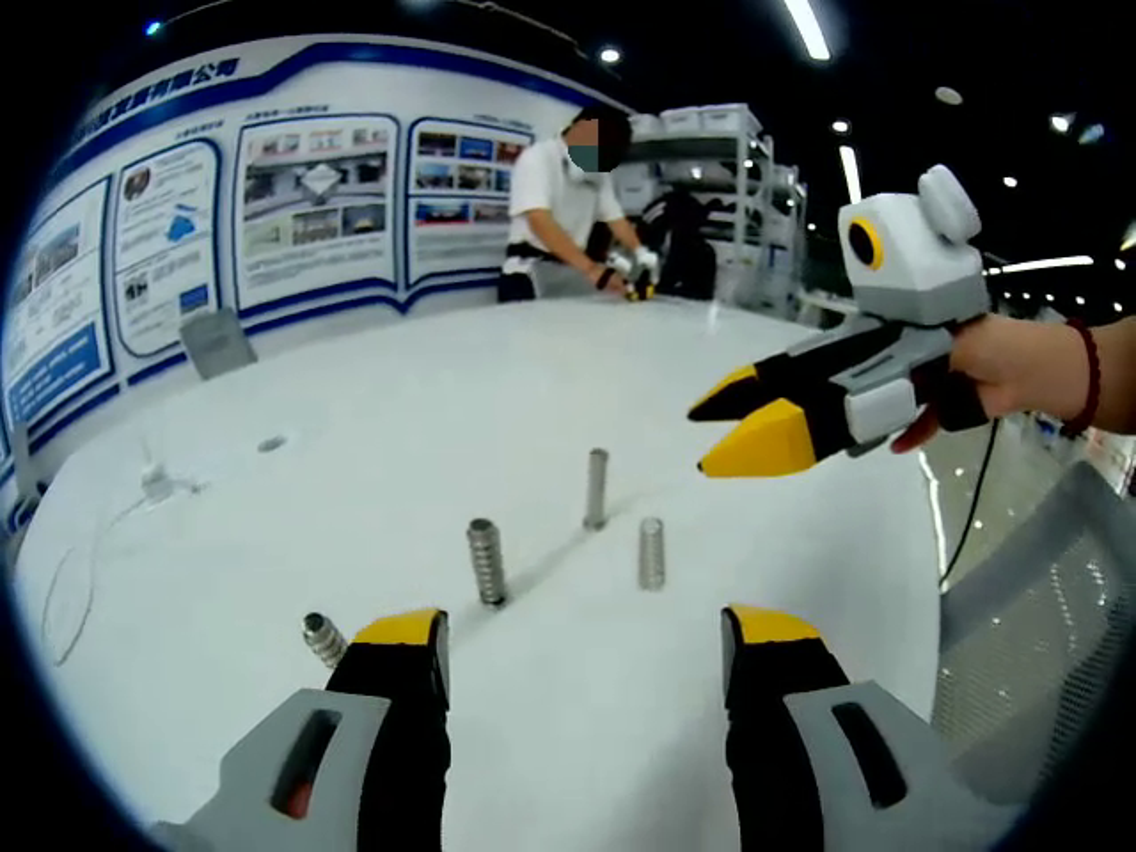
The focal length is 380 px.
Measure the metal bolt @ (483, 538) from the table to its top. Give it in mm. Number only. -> 58
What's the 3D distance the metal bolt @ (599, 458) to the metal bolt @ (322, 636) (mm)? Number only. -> 180
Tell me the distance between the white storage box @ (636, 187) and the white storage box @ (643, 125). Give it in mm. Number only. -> 490
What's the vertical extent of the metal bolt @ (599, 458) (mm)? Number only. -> 56
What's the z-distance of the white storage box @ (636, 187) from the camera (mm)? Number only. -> 2218
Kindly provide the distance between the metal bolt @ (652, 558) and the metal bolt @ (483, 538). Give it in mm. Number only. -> 106
